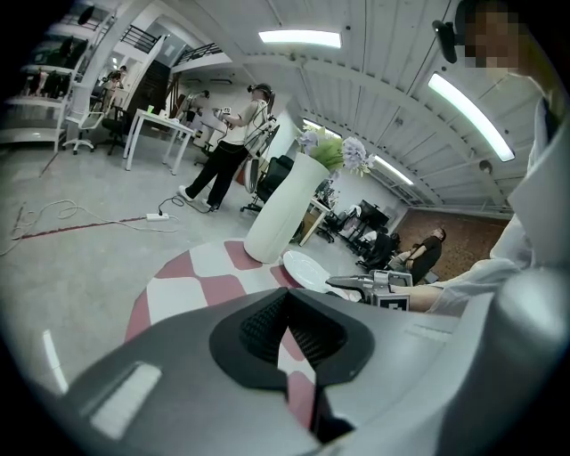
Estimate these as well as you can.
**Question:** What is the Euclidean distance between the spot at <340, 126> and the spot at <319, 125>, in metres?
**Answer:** 0.67 m

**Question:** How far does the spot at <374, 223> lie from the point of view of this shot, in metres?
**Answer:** 4.55 m

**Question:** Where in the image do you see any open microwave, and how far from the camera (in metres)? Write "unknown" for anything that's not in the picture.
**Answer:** unknown

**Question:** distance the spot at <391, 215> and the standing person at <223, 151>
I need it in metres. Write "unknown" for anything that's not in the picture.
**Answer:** 5.59 m

